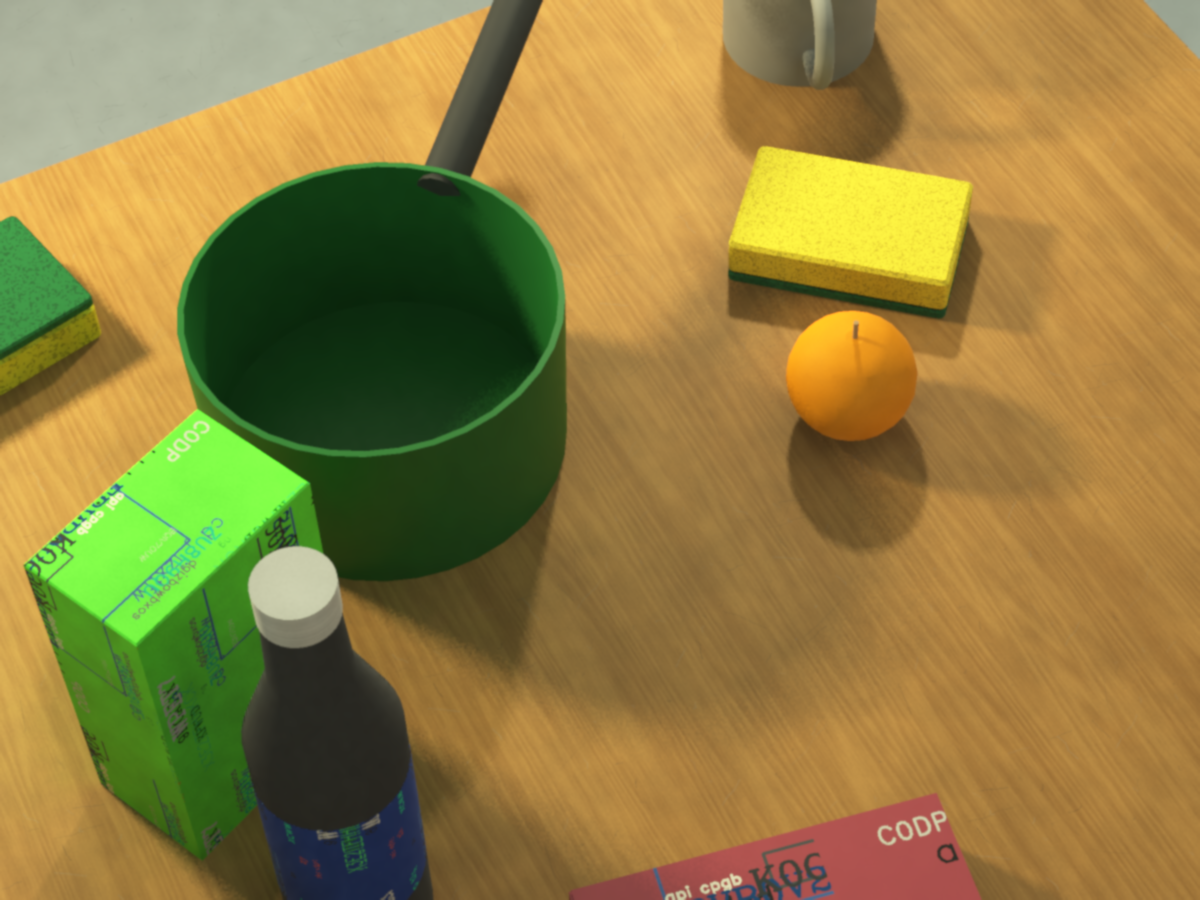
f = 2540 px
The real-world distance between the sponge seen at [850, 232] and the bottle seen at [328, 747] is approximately 441 millimeters.
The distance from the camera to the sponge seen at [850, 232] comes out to 1218 millimeters.
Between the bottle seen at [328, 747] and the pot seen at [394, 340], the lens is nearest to the bottle.
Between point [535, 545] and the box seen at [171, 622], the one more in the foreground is the box seen at [171, 622].
